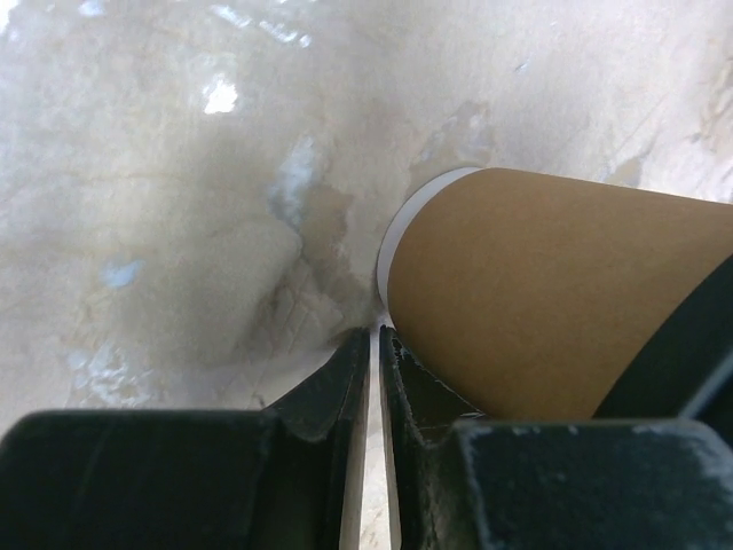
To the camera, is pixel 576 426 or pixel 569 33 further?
pixel 569 33

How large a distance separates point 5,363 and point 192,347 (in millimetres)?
42

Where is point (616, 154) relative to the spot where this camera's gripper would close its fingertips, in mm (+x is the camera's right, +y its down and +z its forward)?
(93, -67, 21)

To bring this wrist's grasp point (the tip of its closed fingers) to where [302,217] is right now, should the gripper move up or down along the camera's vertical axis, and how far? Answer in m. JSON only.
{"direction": "up", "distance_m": 0.036}

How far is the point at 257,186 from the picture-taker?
0.116 metres

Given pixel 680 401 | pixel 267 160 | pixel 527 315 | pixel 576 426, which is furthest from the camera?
pixel 267 160

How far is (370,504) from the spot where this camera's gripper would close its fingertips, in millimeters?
90

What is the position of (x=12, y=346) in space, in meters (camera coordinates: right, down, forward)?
(-0.087, 0.015, 0.106)

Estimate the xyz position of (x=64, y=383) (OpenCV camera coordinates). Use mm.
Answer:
(-80, 26, 115)

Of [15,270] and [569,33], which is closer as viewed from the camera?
[15,270]

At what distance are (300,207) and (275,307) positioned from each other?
0.101ft

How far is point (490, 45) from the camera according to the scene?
128 millimetres

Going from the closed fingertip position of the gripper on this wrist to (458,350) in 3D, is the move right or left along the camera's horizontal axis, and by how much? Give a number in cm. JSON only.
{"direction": "right", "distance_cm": 2.1}

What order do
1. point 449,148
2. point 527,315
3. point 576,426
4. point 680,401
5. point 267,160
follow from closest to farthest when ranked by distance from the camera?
point 576,426 < point 680,401 < point 527,315 < point 267,160 < point 449,148

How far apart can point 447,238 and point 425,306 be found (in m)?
0.019

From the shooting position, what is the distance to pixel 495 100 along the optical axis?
0.137 meters

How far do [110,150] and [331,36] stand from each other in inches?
2.27

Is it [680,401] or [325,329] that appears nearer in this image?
[680,401]

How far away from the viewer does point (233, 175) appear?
0.112 m

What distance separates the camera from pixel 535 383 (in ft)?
0.278

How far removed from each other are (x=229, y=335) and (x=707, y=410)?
0.366 ft

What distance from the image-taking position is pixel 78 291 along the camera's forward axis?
0.107m

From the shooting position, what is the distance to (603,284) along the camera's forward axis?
3.19 inches

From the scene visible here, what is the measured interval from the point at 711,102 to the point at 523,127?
100 millimetres

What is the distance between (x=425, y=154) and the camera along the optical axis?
0.134 m

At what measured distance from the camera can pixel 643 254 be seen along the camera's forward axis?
8.0cm

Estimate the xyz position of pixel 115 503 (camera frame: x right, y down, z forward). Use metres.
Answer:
(-0.017, 0.015, 0.030)
